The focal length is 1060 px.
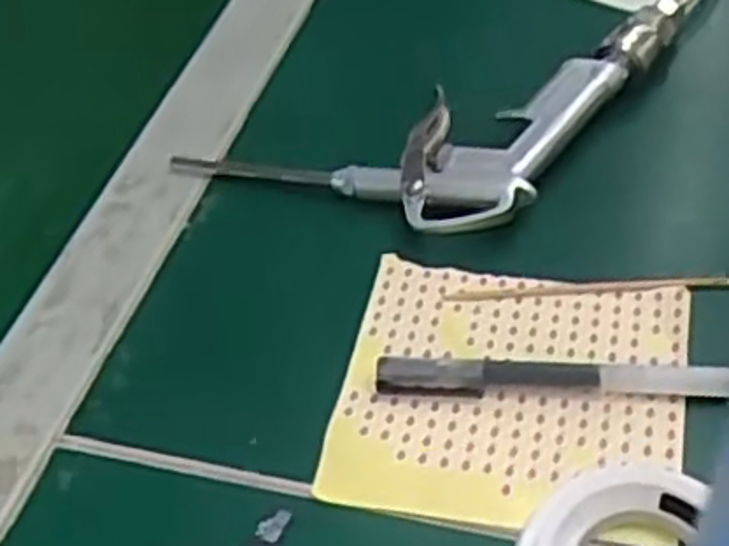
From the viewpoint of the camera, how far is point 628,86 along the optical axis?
0.43m

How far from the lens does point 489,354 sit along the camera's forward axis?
0.36m

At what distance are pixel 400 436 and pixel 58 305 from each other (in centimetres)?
14.3

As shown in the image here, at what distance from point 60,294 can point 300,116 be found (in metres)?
0.15

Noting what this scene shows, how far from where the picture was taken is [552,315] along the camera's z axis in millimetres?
369

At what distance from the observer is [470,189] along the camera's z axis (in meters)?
0.40

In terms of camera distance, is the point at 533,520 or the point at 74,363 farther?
the point at 74,363

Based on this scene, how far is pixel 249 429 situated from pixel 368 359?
0.152ft

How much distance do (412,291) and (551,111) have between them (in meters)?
0.10

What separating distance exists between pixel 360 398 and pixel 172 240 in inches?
4.47

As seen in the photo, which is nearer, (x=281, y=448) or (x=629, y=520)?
(x=629, y=520)

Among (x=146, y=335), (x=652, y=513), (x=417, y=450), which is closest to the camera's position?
(x=652, y=513)

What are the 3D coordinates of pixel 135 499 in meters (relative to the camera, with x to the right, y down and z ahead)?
(-0.072, 0.072, 0.344)

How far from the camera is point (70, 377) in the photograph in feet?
1.25

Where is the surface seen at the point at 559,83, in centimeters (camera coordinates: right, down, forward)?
(7.9, -7.7, 42.4)

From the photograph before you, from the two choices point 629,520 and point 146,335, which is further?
point 146,335

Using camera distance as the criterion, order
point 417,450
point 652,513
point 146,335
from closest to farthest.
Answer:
point 652,513, point 417,450, point 146,335

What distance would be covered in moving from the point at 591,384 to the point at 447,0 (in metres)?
0.26

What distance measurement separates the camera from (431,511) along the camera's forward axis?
326mm

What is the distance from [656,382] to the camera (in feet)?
1.12

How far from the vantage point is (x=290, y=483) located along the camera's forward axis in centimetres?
33.9

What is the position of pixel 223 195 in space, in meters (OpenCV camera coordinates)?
(-0.056, -0.031, 0.432)

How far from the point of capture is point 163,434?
357 mm
